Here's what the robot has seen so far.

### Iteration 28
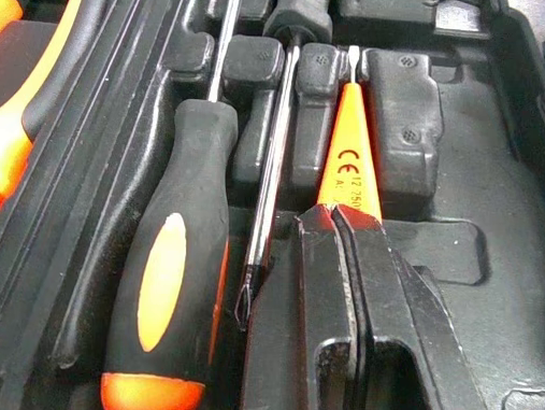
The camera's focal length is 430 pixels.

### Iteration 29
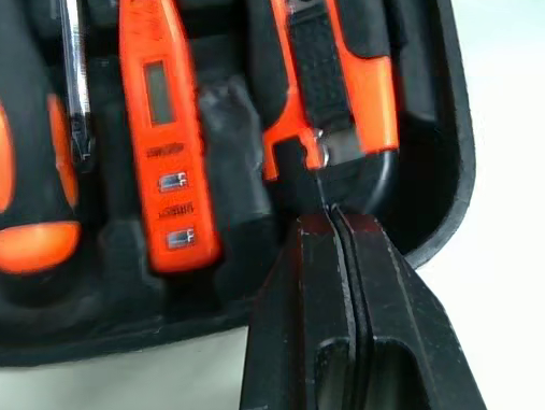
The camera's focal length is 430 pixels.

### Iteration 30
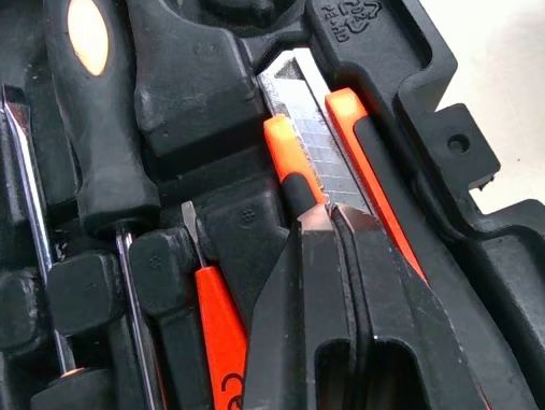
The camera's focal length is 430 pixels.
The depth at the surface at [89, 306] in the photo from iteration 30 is 0.11 meters.
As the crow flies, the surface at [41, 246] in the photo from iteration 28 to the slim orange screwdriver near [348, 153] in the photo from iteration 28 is 0.07 meters.
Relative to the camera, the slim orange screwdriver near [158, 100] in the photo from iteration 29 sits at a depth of 0.11 meters.
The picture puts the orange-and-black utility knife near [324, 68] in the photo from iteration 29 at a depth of 0.11 meters.
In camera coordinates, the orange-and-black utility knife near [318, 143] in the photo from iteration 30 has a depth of 0.11 meters.
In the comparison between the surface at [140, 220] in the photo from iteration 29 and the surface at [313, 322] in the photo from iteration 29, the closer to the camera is the surface at [313, 322] in the photo from iteration 29.
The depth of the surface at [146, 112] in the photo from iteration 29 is 0.11 meters.
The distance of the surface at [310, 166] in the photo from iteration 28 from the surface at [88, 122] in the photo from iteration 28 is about 0.06 meters.
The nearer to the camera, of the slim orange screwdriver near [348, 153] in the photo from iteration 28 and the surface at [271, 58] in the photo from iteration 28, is the slim orange screwdriver near [348, 153] in the photo from iteration 28.
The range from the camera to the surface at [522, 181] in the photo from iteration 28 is 0.12 meters.
